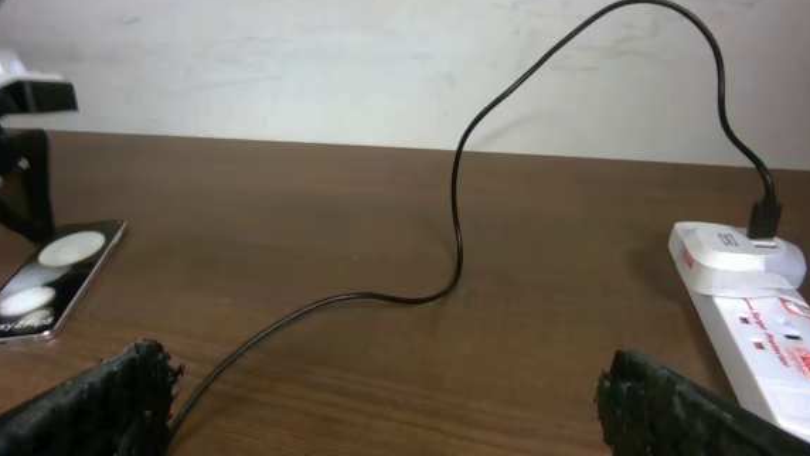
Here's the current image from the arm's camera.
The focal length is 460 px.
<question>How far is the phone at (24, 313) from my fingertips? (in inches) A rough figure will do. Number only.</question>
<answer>16</answer>
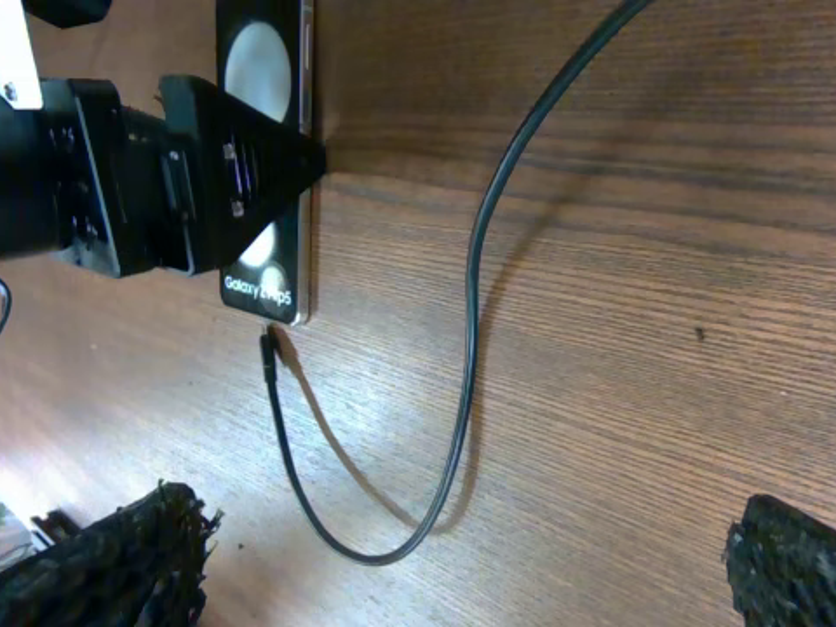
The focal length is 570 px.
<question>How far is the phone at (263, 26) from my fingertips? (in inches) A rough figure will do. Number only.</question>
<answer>10</answer>
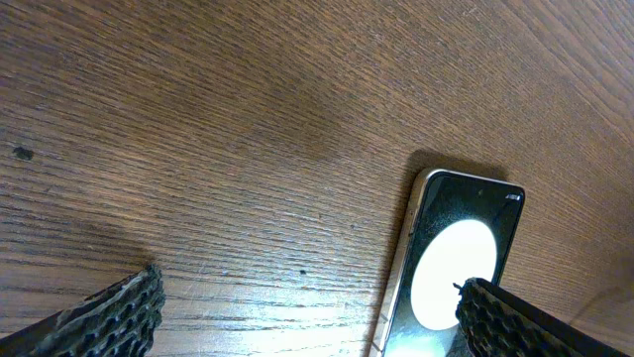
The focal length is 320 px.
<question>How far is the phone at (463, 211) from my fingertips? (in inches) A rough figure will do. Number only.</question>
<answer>3</answer>
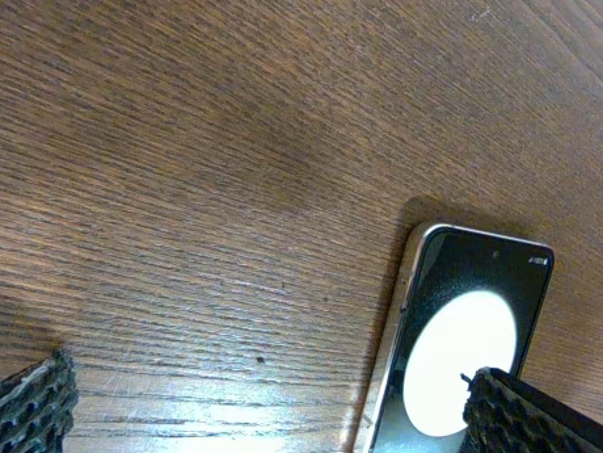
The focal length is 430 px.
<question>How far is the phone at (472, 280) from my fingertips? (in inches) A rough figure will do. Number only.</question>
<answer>3</answer>
